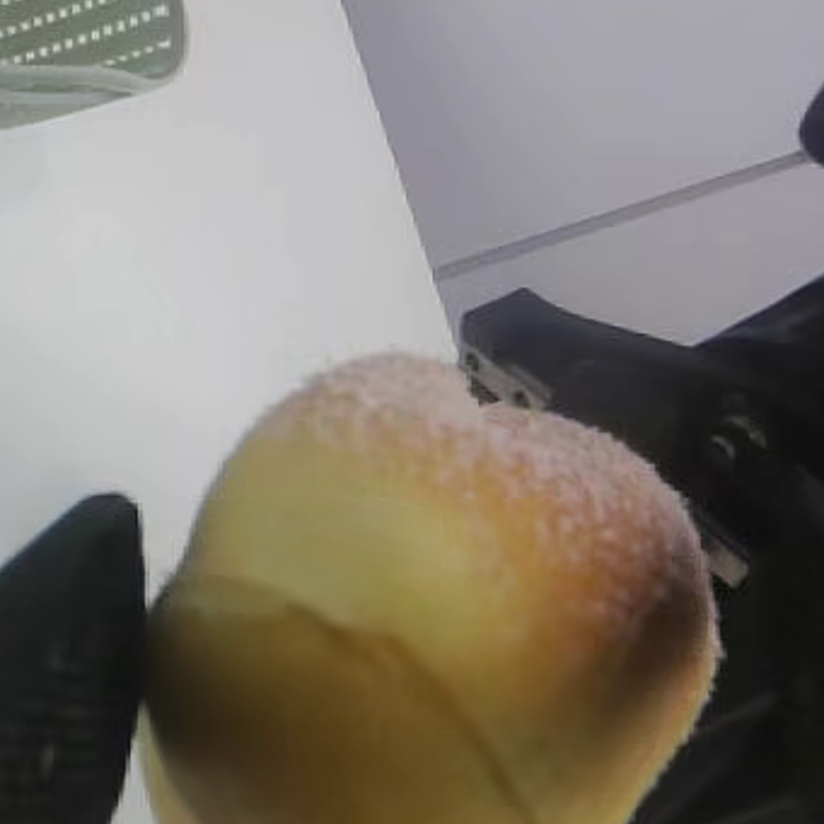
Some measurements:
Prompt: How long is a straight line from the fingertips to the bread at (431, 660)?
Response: 2.1 cm.

